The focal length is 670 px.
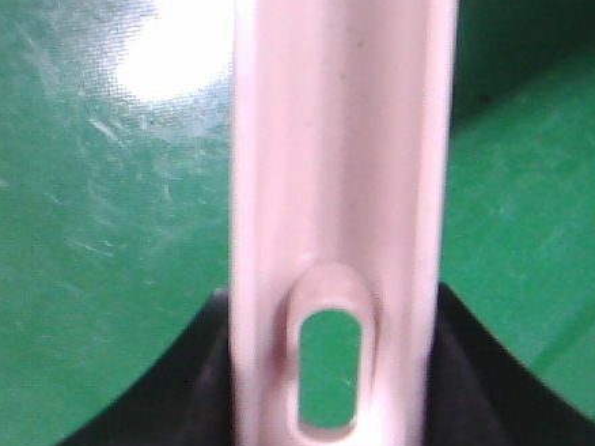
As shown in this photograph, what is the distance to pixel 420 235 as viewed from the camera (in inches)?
4.07

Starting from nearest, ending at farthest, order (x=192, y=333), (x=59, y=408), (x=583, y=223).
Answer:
(x=192, y=333)
(x=583, y=223)
(x=59, y=408)

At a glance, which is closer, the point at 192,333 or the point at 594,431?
the point at 594,431

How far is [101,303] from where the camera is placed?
8.85 inches

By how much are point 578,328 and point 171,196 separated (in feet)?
0.438

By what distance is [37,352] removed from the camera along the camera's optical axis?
0.241 metres

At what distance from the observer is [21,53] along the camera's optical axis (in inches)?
6.90

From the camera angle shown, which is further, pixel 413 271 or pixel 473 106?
pixel 473 106

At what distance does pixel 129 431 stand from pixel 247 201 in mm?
39

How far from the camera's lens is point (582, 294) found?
0.206m

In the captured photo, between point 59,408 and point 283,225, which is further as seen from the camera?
point 59,408

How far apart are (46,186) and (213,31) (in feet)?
0.233

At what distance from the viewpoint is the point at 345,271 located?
11.9 cm

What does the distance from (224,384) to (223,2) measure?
102mm

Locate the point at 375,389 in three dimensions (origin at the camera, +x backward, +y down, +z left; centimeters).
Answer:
(-8.4, 2.0, -1.0)

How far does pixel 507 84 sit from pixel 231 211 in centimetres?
8.6

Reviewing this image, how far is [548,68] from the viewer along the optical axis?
0.166 m

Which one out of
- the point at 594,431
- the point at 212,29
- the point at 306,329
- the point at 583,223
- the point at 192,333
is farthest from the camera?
the point at 306,329

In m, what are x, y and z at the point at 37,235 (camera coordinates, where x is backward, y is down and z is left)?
(-0.211, 0.004, 0.079)

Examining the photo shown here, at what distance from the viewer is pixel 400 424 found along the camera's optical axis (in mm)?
77

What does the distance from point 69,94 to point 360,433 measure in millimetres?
120

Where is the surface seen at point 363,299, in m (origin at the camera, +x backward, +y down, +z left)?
(-0.111, 0.013, -0.011)

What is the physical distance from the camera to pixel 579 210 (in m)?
0.189
